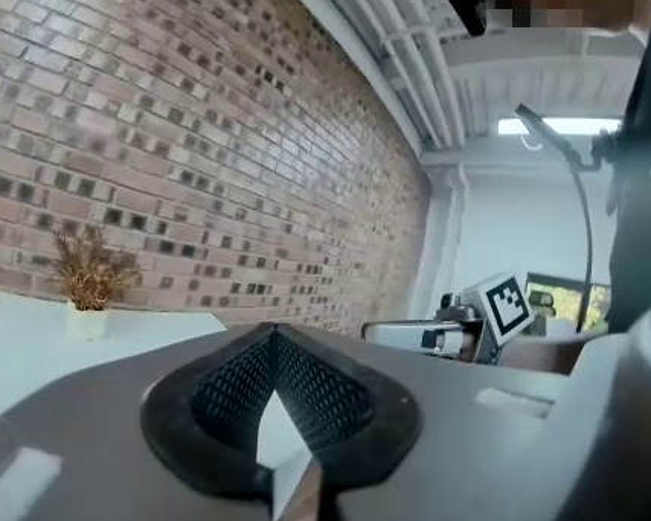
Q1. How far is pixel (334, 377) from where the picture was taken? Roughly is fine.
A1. 75 millimeters

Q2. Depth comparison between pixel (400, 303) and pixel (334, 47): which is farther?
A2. pixel (400, 303)

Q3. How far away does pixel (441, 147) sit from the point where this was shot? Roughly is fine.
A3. 2450 millimeters

